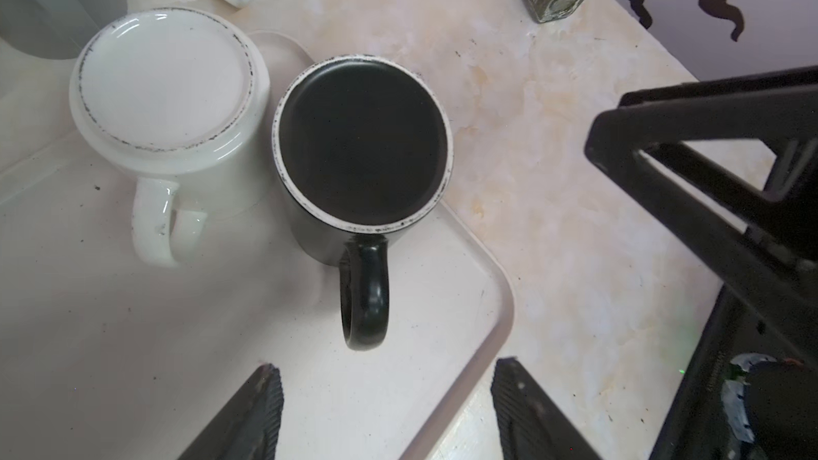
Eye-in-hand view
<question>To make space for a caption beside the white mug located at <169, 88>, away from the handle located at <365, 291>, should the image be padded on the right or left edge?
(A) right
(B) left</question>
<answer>B</answer>
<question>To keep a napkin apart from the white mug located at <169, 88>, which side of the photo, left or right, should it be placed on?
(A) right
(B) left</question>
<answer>A</answer>
